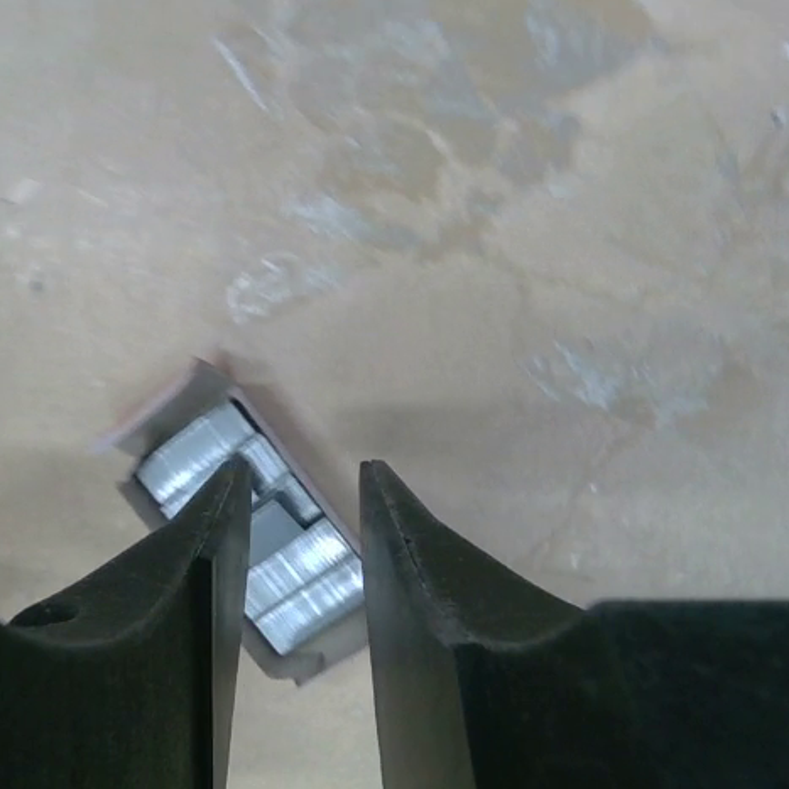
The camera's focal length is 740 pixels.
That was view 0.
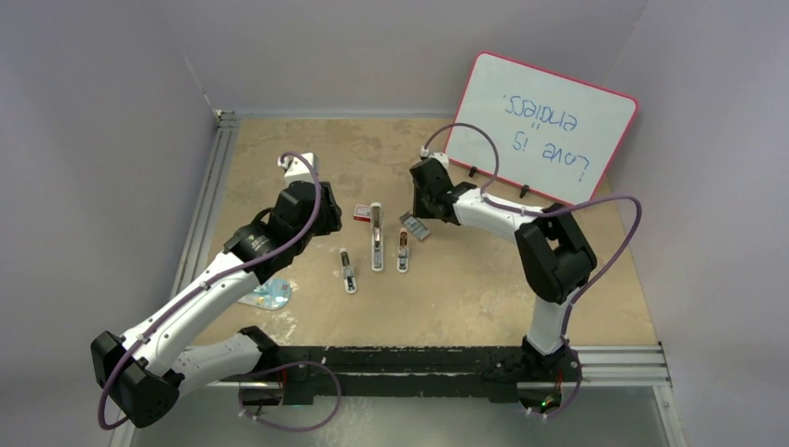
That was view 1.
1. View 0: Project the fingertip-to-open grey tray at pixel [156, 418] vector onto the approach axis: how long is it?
About 37 millimetres
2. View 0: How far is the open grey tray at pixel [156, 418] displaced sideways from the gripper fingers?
40 millimetres left
